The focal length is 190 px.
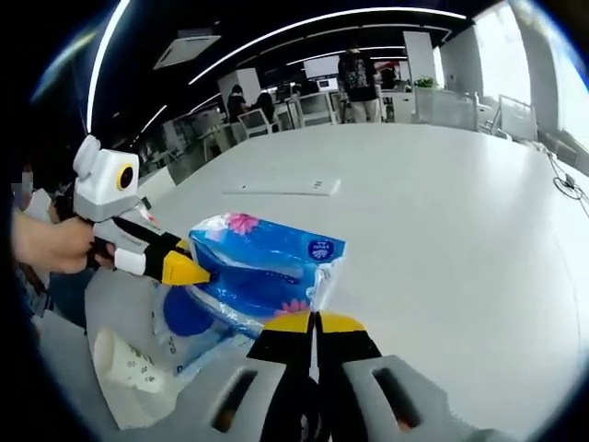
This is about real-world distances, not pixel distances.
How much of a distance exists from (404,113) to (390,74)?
296.7 cm

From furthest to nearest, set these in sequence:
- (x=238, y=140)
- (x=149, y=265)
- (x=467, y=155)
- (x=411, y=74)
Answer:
(x=411, y=74) → (x=238, y=140) → (x=467, y=155) → (x=149, y=265)

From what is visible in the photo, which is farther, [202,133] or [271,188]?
[202,133]

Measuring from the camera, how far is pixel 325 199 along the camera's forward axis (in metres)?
0.334

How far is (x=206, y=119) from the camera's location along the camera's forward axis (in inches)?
166.21

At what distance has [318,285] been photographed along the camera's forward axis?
0.137 m

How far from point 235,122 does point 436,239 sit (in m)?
3.380

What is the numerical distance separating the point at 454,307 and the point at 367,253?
121mm

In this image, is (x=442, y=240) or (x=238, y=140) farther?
(x=238, y=140)

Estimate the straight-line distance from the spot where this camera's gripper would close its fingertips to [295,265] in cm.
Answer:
3.8

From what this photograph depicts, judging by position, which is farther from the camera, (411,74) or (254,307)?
(411,74)

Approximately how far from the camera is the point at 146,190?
1452 mm

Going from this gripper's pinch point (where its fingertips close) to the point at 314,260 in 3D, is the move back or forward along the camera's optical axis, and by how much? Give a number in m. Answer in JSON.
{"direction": "forward", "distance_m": 0.027}

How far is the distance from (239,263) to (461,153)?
57.3cm

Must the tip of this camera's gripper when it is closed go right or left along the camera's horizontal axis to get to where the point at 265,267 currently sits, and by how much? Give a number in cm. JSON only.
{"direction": "left", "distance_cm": 4.6}

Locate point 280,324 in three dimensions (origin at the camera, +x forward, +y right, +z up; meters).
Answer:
(0.089, -0.015, -0.050)

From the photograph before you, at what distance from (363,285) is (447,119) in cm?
179.8

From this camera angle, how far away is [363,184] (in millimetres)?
344

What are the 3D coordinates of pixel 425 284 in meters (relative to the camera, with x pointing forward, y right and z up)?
(0.171, 0.122, -0.062)

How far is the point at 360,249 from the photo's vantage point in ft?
0.758

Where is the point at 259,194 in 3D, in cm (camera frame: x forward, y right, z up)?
(40.6, -10.8, 6.7)

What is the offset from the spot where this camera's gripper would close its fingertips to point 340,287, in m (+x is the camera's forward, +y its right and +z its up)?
(0.069, 0.021, -0.010)

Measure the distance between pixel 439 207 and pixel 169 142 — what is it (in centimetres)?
563.9

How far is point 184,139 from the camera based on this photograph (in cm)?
401.4

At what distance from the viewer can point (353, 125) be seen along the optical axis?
0.742 meters

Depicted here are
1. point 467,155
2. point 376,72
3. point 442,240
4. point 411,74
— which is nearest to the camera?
point 442,240

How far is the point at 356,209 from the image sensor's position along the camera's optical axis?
29.3 cm
